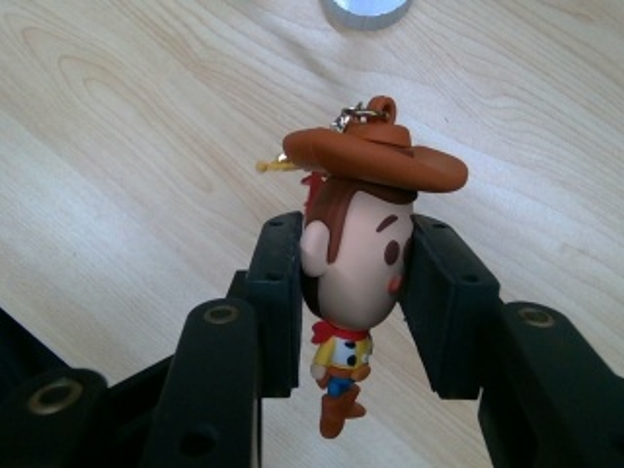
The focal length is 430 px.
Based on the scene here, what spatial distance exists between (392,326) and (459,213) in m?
0.08

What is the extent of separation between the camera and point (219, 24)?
26.1 cm

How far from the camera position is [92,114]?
0.26 metres

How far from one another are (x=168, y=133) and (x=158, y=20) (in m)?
0.07

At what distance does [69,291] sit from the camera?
0.26 metres

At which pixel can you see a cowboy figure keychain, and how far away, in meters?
(355,264), 0.086 meters

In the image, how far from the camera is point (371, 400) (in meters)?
0.25

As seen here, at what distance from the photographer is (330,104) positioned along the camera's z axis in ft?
0.84

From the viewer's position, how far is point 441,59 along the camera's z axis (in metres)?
0.26

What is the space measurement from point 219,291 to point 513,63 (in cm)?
22.6

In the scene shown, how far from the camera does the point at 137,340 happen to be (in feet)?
0.83

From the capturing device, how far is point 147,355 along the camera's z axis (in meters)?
0.25

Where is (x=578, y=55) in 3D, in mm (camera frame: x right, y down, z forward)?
(163, -109, 255)

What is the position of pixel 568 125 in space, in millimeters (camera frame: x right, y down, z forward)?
(156, -66, 253)

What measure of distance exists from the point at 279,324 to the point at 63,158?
9.53 inches
